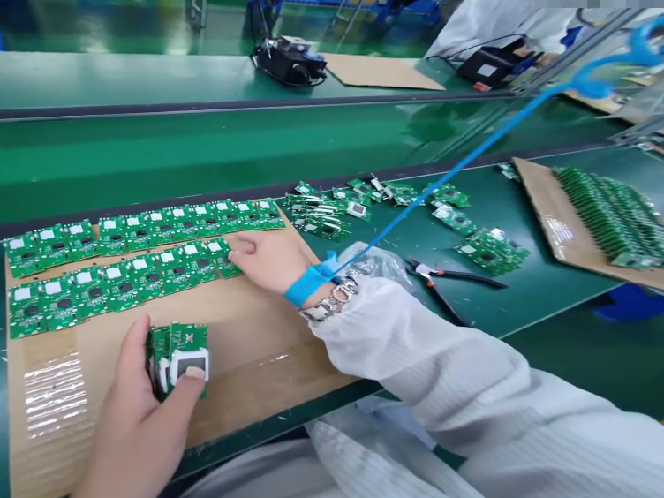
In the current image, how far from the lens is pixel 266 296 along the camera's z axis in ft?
1.06

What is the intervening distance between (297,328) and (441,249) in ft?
1.07

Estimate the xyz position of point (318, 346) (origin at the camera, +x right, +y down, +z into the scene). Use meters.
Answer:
(-0.018, 0.137, 0.325)

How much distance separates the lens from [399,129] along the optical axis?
5.512ft

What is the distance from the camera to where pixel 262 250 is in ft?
0.92

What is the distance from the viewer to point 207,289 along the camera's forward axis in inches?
11.51

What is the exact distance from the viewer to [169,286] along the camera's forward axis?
273 millimetres

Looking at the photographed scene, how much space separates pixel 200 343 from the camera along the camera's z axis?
0.689 ft

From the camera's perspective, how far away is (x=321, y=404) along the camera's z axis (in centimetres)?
32.7

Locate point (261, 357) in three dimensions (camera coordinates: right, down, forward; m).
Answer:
(-0.069, 0.143, 0.283)

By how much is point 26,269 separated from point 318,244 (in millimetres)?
390

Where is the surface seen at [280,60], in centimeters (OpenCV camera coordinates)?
(-12.1, -65.4, 69.3)

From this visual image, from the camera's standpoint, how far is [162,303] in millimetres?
262

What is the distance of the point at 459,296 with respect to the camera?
20.27 inches
